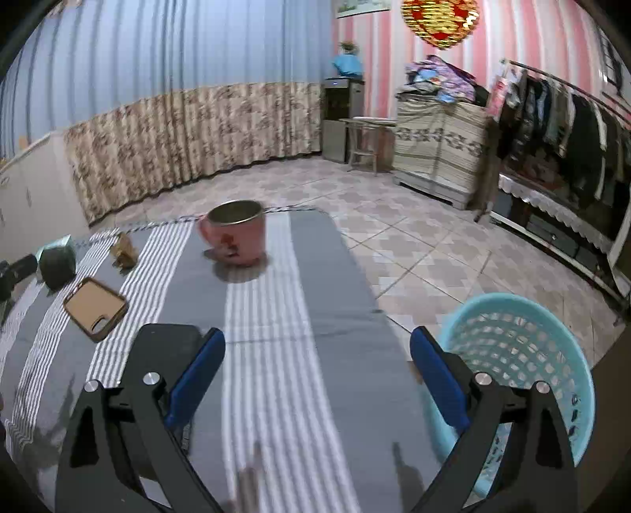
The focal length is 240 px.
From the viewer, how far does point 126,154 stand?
59.49 inches

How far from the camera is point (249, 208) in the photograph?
1.059 feet

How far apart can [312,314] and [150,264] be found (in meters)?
0.266

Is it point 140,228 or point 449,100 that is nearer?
point 140,228

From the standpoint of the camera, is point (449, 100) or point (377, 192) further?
point (377, 192)

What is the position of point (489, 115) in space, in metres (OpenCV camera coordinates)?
(1.197, -0.996, 1.137)

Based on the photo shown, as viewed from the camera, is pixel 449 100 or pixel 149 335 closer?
pixel 149 335

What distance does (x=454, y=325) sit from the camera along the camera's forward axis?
20.3 centimetres

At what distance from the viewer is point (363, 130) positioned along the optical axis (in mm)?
2322

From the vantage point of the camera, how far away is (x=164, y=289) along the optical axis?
0.272 m

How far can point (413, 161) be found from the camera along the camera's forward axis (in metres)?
1.832

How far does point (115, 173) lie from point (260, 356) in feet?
7.697

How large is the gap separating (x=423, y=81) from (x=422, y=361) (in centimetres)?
212.5

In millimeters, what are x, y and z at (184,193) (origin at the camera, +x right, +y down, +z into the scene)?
(-1190, -591, 1912)

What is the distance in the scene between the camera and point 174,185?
2029mm

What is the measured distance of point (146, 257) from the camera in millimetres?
329

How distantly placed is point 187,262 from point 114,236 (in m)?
0.251

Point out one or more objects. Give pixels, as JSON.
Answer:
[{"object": "basket", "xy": [524, 354]}]
